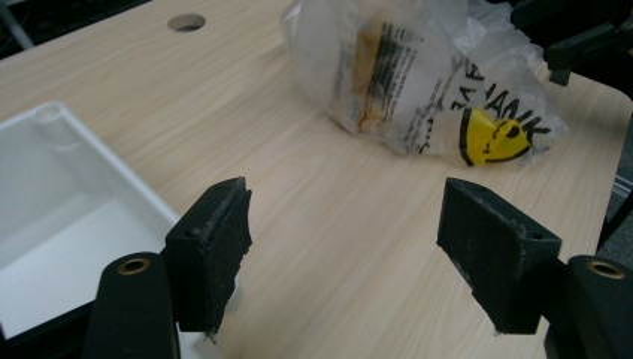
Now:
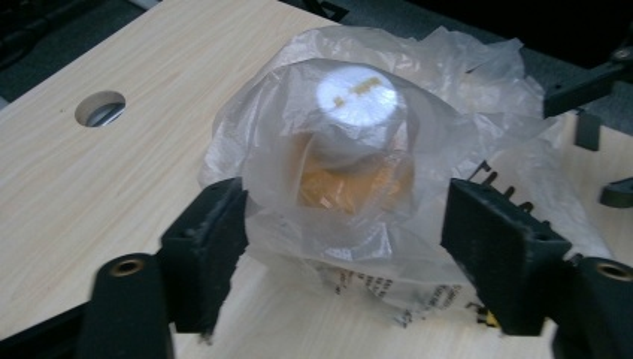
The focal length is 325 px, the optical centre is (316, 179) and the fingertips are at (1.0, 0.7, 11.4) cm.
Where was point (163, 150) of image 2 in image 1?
[233, 49]
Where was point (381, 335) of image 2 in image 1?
[388, 166]
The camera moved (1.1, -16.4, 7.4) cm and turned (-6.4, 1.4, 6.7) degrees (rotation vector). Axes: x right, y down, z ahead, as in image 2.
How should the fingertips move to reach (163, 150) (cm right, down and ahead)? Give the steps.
In image 1: (233, 49)
Lens distortion: small
Corrected for the turn = (233, 49) rotated by (6.4, -1.4, -6.7) degrees = (202, 16)
Disparity in y = 16 - 150 = -134 px
Pixels from centre = 16 - 179 = -163 px
Depth = (focal length * move down - pixels from centre * move ahead) / disparity = (325 * (-16.4) - (-163) * 7.4) / (-134) = (-5330 - (-1206.2)) / (-134) = -4123.8 / (-134) = 30.8 cm
Right of the camera: about -14.6 cm
Down from the camera: about -2.8 cm
Offset = (right, down, depth) - fingertips = (-14.6, -2.8, 30.8) - (1.0, 0.7, 11.4) = (-15.6, -3.5, 19.4) cm
Between the fingers? no
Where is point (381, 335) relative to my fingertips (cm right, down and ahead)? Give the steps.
In image 1: (388, 166)
Lens distortion: small
Corrected for the turn = (388, 166) rotated by (6.4, -1.4, -6.7) degrees = (376, 122)
Disparity in y = 122 - 335 = -213 px
Pixels from centre = 122 - 179 = -57 px
Depth = (focal length * move down - pixels from centre * move ahead) / disparity = (325 * (-16.4) - (-57) * 7.4) / (-213) = (-5330 - (-421.8)) / (-213) = -4908.2 / (-213) = 23.0 cm
Right of the camera = (x - centre x) * depth / focal length = (381 - 316) * 23.0 / 325 = 4.6 cm
Down from the camera = (y - centre y) * depth / focal length = (335 - 179) * 23.0 / 325 = 11.0 cm
Offset = (right, down, depth) - fingertips = (4.6, 11.0, 23.0) - (1.0, 0.7, 11.4) = (3.6, 10.3, 11.6) cm
Between the fingers? no
